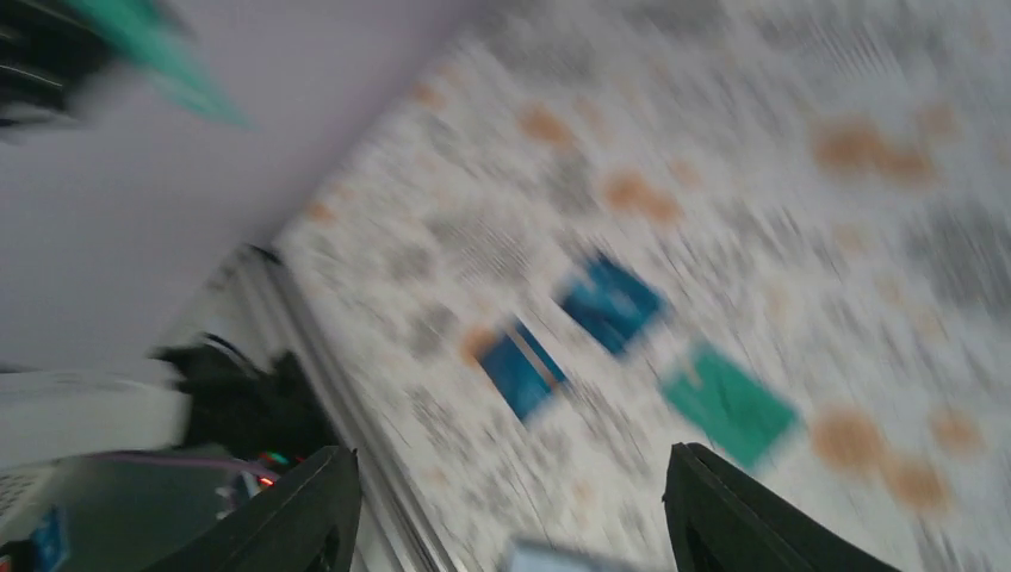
width across the teal-green card at [711, 390]: 0.05 m
depth to the teal-green card at [711, 390]: 0.37 m
